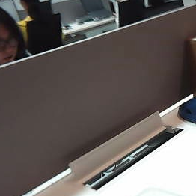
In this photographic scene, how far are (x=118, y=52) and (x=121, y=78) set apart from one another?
0.08 m

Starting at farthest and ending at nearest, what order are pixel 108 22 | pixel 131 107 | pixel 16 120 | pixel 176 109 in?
pixel 108 22
pixel 176 109
pixel 131 107
pixel 16 120

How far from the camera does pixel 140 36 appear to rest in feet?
3.41

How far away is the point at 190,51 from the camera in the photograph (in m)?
1.20

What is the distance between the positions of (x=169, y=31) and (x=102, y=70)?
307 mm

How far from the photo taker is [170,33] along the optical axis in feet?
3.67

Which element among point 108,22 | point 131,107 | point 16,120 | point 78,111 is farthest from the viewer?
point 108,22

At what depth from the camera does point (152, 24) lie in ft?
3.49

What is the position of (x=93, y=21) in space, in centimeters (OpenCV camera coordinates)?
(-4.4, -94.8, 431.6)

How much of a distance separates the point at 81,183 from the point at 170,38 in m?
0.55

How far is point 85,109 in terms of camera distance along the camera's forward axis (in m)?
0.94

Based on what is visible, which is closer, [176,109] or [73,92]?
[73,92]

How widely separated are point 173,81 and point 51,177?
53.1cm

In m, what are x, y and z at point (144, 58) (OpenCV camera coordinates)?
(0.146, -0.124, 1.063)

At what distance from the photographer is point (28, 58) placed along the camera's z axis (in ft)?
2.72

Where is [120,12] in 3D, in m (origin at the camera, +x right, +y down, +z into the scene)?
(0.190, -0.707, 2.843)

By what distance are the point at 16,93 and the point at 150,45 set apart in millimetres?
458

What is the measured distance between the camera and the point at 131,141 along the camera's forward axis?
1050 millimetres

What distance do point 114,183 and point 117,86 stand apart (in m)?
0.29

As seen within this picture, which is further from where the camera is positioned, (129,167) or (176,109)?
(176,109)

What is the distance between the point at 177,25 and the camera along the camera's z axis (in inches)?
44.84

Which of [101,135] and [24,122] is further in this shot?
[101,135]

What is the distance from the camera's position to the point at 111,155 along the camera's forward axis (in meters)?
1.00
